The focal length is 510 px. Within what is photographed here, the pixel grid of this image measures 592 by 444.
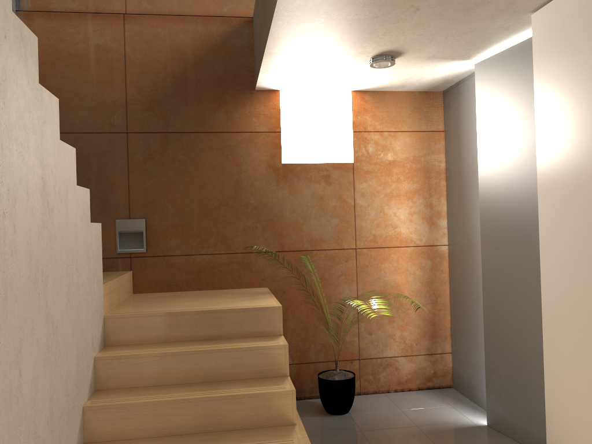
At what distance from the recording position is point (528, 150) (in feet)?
10.2

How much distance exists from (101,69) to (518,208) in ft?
10.5

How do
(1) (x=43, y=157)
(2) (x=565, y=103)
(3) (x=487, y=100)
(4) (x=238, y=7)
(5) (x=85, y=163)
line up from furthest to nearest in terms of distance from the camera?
(4) (x=238, y=7) → (5) (x=85, y=163) → (3) (x=487, y=100) → (2) (x=565, y=103) → (1) (x=43, y=157)

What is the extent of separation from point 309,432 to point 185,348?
3.92 ft

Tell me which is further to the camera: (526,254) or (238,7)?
(238,7)

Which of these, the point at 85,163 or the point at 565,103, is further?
the point at 85,163

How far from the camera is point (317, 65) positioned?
356 cm

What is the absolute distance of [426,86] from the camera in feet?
13.8

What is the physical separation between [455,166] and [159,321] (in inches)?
103

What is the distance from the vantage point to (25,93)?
1870 millimetres

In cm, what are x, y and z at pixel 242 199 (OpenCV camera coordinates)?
(-43, -18, 412)

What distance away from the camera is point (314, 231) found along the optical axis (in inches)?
165

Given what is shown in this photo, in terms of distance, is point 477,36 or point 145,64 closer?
point 477,36

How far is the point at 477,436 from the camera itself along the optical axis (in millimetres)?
3355

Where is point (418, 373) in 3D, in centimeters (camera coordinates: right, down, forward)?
(103, 127, 431)

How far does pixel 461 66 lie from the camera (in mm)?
3686

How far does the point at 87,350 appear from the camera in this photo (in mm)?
2608

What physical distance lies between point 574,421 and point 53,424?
2395 millimetres

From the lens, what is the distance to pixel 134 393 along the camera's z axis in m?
2.68

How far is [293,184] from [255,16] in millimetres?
1315

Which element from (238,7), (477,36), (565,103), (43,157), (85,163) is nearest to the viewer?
(43,157)

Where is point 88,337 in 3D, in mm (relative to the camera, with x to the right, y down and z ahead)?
(-1070, 599, 2648)

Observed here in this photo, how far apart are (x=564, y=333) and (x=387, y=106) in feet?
7.82
